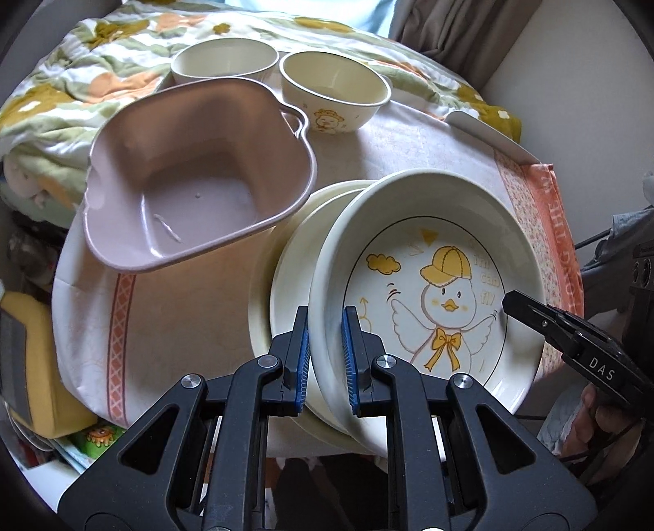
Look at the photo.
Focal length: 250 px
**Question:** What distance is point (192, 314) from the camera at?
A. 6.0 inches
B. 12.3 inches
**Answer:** A.

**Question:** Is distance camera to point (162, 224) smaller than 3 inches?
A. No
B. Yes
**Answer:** A.

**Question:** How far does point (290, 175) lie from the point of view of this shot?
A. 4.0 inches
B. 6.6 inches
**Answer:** B.

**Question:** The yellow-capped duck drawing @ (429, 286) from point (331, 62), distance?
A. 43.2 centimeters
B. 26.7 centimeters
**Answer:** B.

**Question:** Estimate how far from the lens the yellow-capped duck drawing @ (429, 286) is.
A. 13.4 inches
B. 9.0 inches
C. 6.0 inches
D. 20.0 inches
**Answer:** C.

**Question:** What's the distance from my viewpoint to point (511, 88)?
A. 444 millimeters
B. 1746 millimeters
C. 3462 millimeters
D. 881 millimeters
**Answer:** D.

